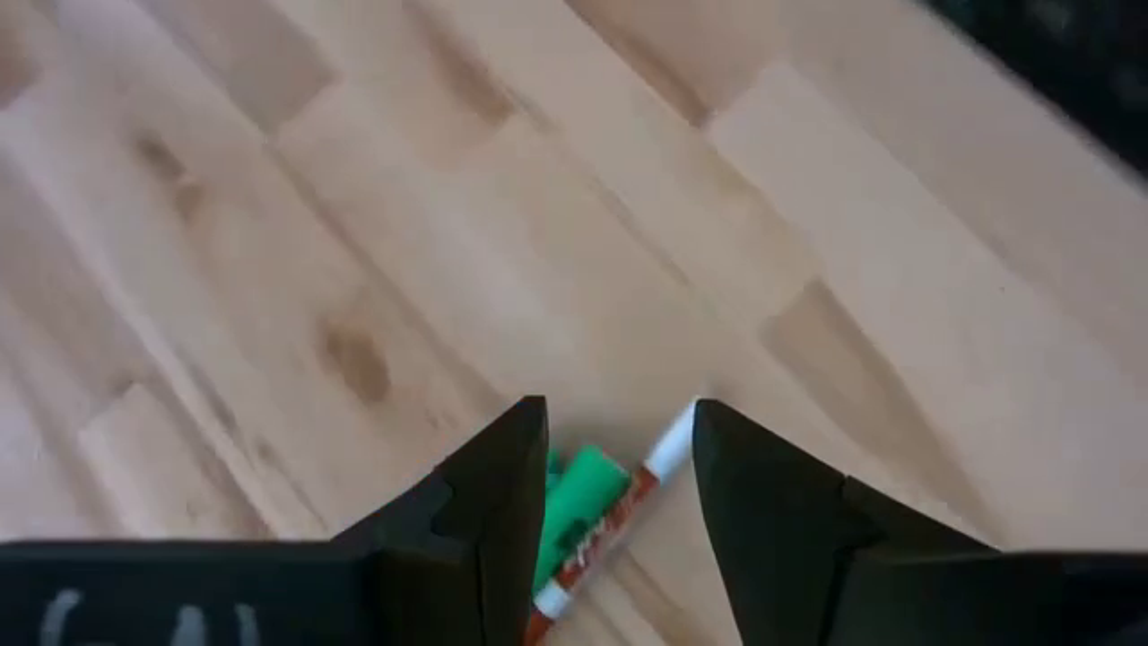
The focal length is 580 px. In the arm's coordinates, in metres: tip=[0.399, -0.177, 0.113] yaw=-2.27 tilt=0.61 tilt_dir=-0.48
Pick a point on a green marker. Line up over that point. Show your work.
Green marker: pixel (583, 503)
Spot straight below the gripper: (650, 449)
Error right in the image ≈ -0.023 m
Error up in the image ≈ -0.018 m
Image right, in the arm's axes = (cos(yaw), sin(yaw)) = (cos(-2.27), sin(-2.27)) = (-0.644, -0.765)
Image up, in the arm's axes = (-sin(yaw), cos(yaw)) = (0.765, -0.644)
Move = error right * image right + error up * image up = -0.023 * (-0.644, -0.765) + (-0.018) * (0.765, -0.644) = (0.001, 0.029) m
Target = tip + move = (0.399, -0.177) + (0.001, 0.029) = (0.400, -0.148) m
Length of the move = sqrt(0.001^2 + 0.029^2) = 0.029 m
Lined up before moving (within 0.02 m)? 0.029 >= 0.02, so no
